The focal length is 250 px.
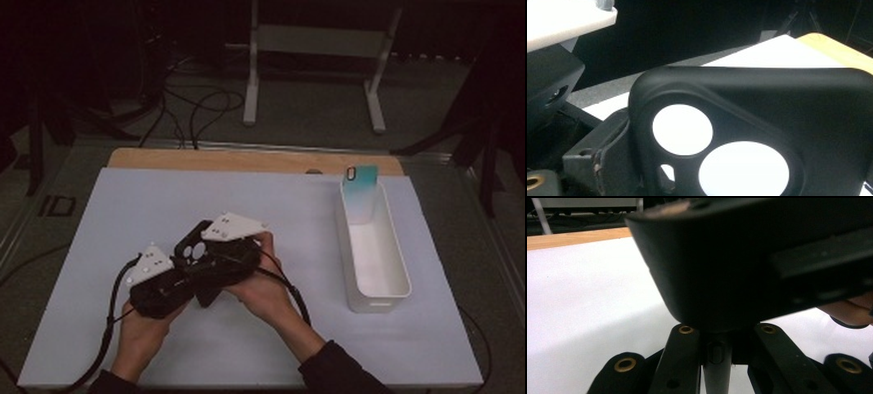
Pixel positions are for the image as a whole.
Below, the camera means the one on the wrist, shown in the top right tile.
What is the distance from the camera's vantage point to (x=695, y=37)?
1.249 metres

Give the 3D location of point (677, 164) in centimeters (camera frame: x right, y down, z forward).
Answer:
(-0.7, 2.1, 8.1)

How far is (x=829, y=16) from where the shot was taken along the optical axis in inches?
53.02

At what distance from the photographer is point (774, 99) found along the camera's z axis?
0.070 meters

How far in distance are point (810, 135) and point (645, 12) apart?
107.6 cm

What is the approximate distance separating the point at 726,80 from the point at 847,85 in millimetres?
34

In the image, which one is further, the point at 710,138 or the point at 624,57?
the point at 624,57

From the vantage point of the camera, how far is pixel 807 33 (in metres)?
1.428

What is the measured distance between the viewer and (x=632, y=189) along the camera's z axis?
0.084m

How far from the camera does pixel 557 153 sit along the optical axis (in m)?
0.108

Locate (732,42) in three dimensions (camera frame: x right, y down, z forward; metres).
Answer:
(0.183, -0.305, 1.395)

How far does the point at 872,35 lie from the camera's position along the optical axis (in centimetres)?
128.3

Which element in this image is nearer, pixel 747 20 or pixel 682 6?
pixel 682 6

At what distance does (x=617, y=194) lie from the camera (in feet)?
0.248

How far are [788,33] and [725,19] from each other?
44.0cm

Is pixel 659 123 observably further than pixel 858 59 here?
No

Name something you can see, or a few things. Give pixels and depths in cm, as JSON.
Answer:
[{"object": "black phone case", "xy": [757, 158], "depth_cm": 7.7}]

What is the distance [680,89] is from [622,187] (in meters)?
0.035
